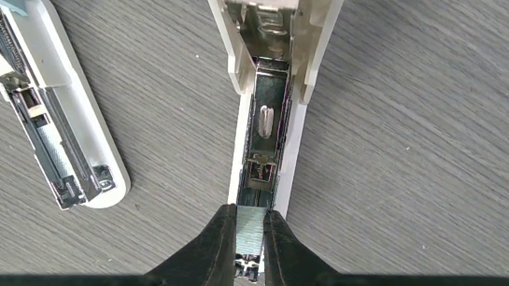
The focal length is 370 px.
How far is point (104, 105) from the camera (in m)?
0.18
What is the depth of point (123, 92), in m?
0.18
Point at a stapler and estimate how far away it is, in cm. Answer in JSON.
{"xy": [8, 26], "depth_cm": 14.5}
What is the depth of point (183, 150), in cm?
18.4
